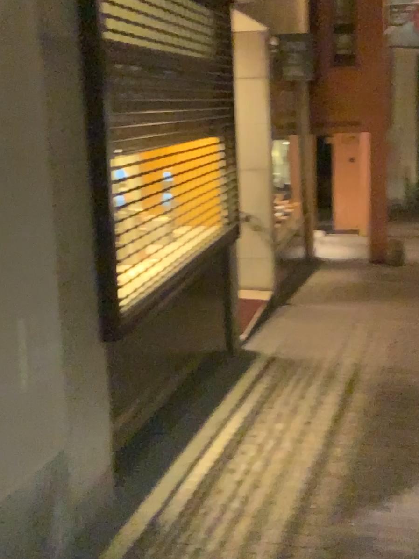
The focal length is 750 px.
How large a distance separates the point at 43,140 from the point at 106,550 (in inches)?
67.1

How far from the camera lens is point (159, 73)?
4130 millimetres

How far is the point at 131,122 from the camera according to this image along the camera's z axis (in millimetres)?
3763

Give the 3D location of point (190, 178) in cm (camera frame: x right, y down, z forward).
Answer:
(-12, -64, 475)

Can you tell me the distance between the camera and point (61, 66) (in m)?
3.09

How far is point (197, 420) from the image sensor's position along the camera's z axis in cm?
471

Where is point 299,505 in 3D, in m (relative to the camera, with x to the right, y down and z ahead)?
(0.43, 1.06, 3.63)

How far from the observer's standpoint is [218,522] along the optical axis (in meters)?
3.47

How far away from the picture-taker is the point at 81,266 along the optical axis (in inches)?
131

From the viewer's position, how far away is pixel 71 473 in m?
3.31

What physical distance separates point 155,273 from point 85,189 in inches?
40.4

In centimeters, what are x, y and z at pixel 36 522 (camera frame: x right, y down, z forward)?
(-65, 92, 299)

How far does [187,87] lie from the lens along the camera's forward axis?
181 inches

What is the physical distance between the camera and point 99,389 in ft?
11.7

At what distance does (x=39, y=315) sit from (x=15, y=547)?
83 centimetres
